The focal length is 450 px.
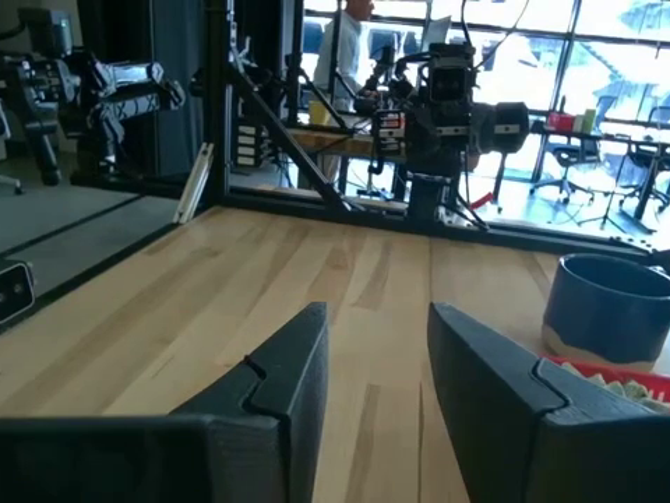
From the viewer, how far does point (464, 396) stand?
8.2cm

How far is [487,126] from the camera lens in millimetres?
543

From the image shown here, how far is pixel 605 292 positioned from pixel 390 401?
21.1 centimetres

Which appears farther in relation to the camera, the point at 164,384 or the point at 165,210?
the point at 165,210

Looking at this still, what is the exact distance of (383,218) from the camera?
29.99 inches

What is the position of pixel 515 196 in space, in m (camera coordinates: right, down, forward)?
(1.650, -0.504, 4.101)

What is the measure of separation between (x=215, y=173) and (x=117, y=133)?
0.738ft

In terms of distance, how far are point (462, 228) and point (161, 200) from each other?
545 millimetres

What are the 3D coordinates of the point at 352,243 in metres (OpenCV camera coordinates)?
(0.027, -0.012, 0.685)

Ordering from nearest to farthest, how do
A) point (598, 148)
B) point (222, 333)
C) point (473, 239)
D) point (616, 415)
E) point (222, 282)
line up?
point (616, 415) < point (222, 333) < point (222, 282) < point (473, 239) < point (598, 148)

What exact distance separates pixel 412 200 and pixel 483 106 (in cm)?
23.3

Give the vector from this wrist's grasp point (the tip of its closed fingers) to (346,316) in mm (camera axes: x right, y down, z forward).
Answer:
(0, 49, 367)

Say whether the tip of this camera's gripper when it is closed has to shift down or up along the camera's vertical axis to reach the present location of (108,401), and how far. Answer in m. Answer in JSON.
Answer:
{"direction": "down", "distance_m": 0.090}

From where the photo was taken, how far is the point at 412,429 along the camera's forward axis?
1.083ft

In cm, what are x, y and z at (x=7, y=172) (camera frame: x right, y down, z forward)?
(-266.8, -64.4, 373.5)

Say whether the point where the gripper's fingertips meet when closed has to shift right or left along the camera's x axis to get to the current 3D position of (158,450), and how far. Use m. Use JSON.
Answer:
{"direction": "left", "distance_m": 0.027}

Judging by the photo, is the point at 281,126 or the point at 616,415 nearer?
the point at 616,415

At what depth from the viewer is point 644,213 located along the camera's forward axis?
12.947ft

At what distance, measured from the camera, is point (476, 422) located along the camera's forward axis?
0.077 meters

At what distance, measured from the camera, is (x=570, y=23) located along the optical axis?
149.51 inches

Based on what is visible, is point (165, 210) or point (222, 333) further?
point (165, 210)

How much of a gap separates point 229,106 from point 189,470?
2.562ft

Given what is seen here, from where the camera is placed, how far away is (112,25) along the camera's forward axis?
10.297ft

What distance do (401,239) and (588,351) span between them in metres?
0.361

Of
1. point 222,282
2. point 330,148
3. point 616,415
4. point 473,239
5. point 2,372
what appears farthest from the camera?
point 330,148

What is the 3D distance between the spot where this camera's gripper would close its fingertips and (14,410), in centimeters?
32.3

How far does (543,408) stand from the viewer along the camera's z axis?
5.9 centimetres
